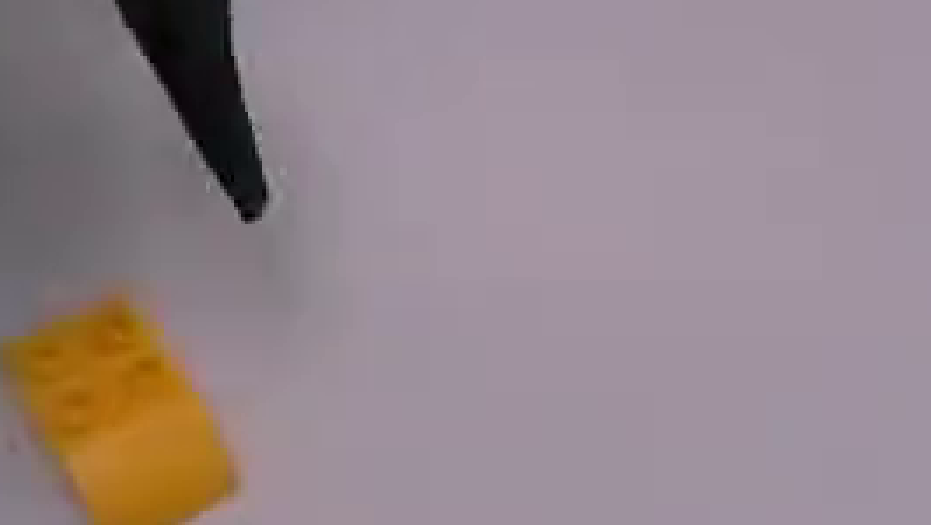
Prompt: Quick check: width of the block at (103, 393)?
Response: 3.1 centimeters

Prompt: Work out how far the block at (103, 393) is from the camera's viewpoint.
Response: 29.8 centimeters

